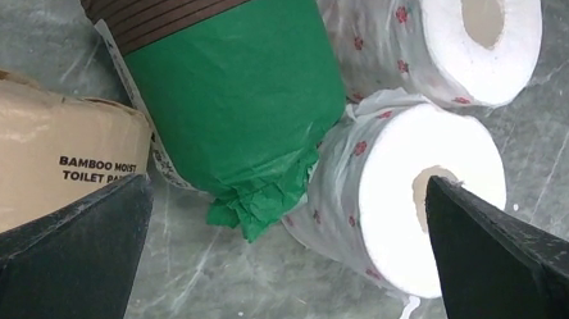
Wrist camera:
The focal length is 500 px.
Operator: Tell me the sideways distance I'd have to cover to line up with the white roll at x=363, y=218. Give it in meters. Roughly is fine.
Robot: Approximately 0.03 m right.
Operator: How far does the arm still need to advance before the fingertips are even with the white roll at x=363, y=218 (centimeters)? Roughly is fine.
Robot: Around 5 cm to go.
